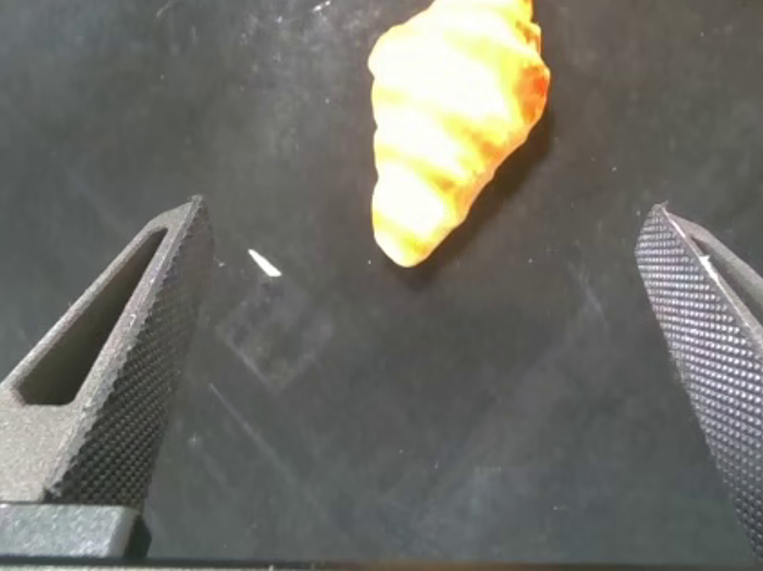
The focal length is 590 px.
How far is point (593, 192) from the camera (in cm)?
26.8
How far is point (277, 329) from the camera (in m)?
0.296
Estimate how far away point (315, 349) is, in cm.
28.8
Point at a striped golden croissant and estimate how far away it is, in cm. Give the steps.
Position in the image: (460, 71)
Edge pixels: (374, 114), (540, 111)
Span in the image = √((540 - 374)² + (114 - 111)²) = 166 px
Actual span ≈ 7.5 cm
Depth = focal length × actual span / span in the image = 590 × 7.5 / 166 = 26.7 cm
